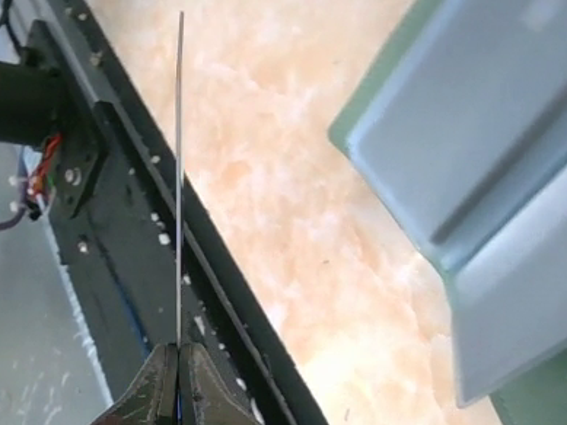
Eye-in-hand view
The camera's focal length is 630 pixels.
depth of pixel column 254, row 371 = 31 cm
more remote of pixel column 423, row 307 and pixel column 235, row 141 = pixel column 235, row 141
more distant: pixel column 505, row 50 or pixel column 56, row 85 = pixel column 56, row 85
